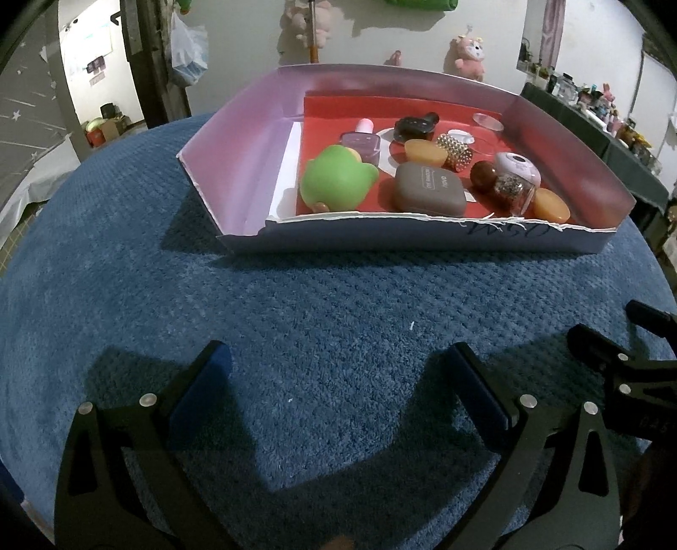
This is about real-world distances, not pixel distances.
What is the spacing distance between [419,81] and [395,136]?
0.311 ft

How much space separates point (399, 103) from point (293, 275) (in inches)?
9.66

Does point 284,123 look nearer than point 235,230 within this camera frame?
No

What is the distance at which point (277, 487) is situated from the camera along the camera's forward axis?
0.076m

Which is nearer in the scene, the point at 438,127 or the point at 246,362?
the point at 246,362

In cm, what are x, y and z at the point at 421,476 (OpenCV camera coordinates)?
(3.5, 8.4, 7.7)

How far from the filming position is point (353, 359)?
4.36 inches

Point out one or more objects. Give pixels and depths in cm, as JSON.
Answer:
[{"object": "small jar", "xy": [510, 188], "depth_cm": 15.7}, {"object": "brown case", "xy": [427, 188], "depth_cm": 15.0}, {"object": "blue table", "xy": [339, 305], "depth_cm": 12.7}, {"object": "low box", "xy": [237, 140], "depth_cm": 15.4}, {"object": "green toy", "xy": [334, 178], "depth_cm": 13.9}]

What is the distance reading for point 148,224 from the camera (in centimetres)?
16.6

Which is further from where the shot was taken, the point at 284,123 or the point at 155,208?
the point at 284,123

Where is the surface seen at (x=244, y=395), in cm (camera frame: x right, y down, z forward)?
(-4.0, 5.5, 10.0)

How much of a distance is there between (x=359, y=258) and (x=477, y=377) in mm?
89

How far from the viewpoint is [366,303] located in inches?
5.03

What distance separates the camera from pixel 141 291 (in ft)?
0.426

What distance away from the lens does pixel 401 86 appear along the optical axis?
24.2cm

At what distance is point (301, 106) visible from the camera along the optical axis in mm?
263

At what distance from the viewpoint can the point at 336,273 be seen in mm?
139

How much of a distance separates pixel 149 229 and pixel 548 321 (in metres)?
0.284
